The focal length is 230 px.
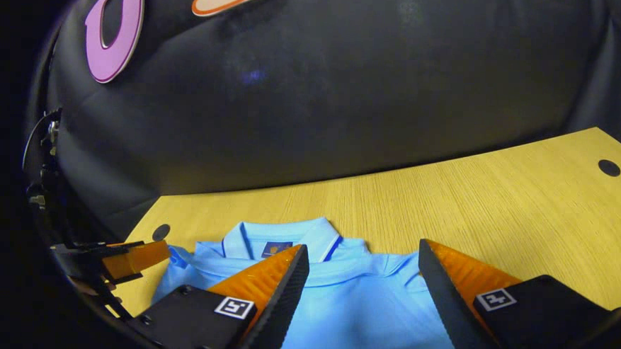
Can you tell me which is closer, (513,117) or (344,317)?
(344,317)

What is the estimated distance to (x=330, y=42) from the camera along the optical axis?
9.23 inches

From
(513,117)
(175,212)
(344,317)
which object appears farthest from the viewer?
(175,212)

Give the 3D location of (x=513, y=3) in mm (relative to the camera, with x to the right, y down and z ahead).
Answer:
(275, -281, 130)

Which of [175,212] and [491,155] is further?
[175,212]

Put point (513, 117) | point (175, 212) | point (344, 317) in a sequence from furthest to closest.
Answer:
point (175, 212) → point (513, 117) → point (344, 317)

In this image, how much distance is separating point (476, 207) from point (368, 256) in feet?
0.485

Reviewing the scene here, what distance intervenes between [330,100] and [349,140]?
0.073 meters

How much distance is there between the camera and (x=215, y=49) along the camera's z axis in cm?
24.9

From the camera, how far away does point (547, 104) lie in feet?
0.703

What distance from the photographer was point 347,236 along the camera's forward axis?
267mm

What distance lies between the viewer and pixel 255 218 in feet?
1.160

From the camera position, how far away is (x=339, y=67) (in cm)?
25.3

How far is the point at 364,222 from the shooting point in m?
0.274

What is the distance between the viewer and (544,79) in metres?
0.188

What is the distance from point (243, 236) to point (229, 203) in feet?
0.364

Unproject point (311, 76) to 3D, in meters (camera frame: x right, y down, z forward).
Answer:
(-0.004, -0.140, 0.266)

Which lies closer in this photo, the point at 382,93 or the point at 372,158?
the point at 382,93

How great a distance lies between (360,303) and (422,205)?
0.157 meters

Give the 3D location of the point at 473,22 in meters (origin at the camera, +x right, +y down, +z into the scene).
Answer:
(0.203, -0.229, 0.175)

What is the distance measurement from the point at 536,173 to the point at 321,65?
356 mm

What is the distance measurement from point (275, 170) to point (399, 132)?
20.8 cm

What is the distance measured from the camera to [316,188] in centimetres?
36.8
